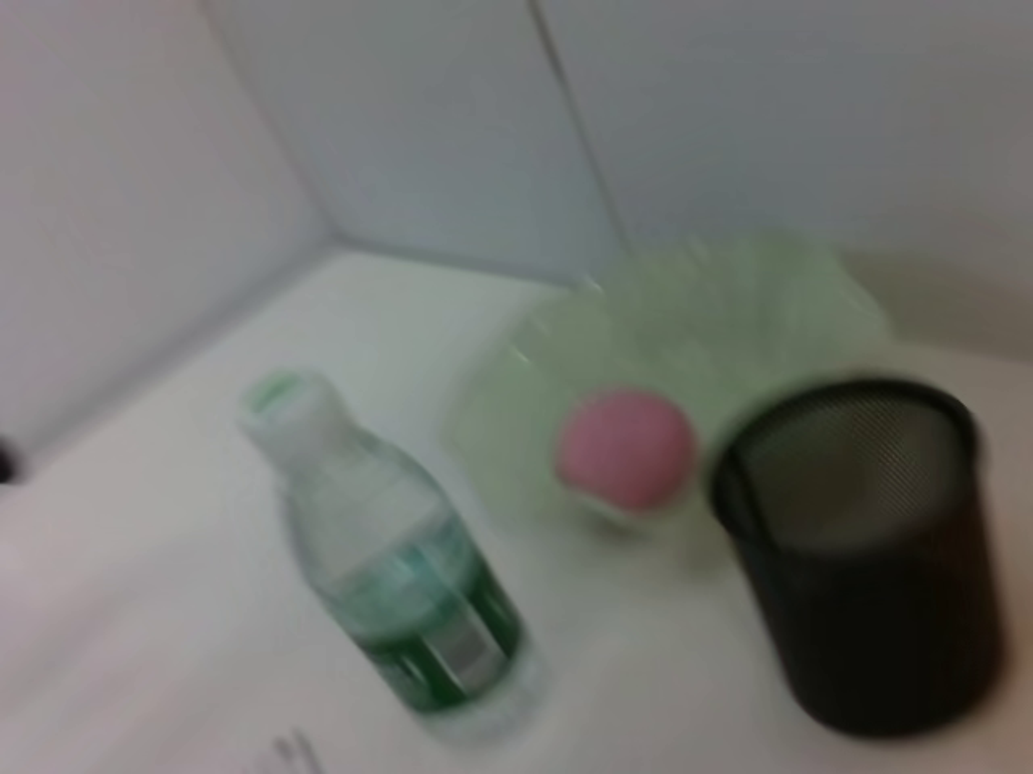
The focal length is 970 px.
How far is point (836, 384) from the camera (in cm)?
33.3
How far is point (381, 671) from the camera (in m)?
0.376
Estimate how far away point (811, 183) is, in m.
0.469
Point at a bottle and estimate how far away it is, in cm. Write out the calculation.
Pixel: (396, 581)
Opposite edges: (306, 581), (443, 490)
Apparent span = √((443 − 306)² + (581 − 490)²) = 164 px
Physical span ≈ 5.8 cm
Distance = focal length × physical span / apparent span = 970 × 5.8 / 164 = 34.3 cm
